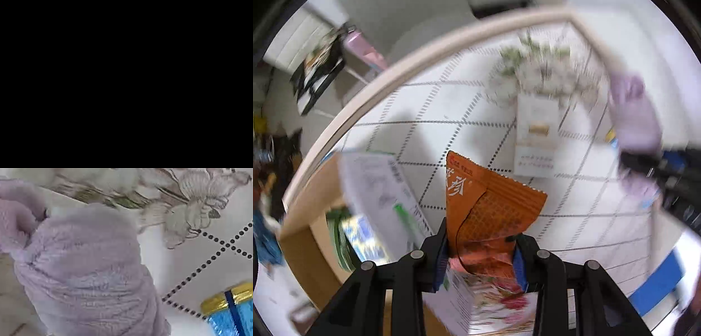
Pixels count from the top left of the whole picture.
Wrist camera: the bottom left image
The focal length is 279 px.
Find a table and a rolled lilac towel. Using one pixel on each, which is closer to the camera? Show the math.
Table: at (252, 248), depth ≈ 18.5 cm
Rolled lilac towel: at (90, 284), depth ≈ 8.1 cm
Compare the depths: 8.1 < 18.5
Closer to the camera: rolled lilac towel
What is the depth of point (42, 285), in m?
0.081
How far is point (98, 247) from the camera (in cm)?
8.0
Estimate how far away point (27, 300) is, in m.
0.216
